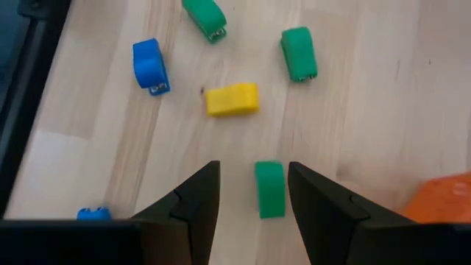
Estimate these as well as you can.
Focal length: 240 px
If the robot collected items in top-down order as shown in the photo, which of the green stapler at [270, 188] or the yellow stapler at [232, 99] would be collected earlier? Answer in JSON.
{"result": "the yellow stapler"}
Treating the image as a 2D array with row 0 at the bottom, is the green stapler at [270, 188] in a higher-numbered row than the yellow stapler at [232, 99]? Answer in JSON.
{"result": "no"}
